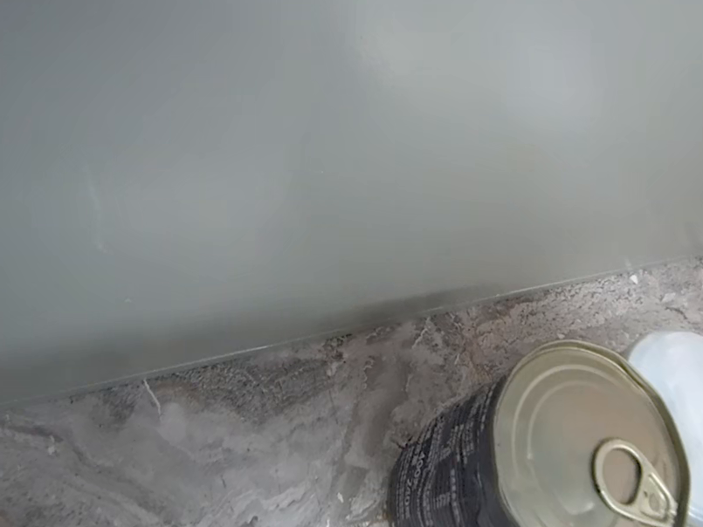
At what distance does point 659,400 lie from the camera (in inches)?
7.54

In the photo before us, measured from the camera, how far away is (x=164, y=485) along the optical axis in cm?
24.4

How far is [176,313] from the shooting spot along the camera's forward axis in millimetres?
208

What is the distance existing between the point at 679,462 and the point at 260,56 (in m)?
0.176

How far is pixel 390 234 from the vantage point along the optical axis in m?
0.201

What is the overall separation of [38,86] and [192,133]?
0.094 feet

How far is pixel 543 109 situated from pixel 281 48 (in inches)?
3.11

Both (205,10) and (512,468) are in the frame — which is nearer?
(205,10)

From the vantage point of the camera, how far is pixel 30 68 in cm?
10.6

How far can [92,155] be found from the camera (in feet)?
0.421

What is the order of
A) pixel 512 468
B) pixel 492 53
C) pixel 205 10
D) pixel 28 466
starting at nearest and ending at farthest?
1. pixel 205 10
2. pixel 492 53
3. pixel 512 468
4. pixel 28 466

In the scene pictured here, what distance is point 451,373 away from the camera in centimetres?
29.5

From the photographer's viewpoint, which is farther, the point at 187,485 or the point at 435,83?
the point at 187,485

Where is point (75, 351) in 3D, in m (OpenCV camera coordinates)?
(-0.090, 0.028, 0.211)

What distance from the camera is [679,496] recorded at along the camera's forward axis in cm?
17.8

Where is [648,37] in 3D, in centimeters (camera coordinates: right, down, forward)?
(7.5, -5.3, 14.2)

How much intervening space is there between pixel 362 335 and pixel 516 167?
13.4 cm

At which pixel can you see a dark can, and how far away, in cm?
[520, 477], 16.9 cm
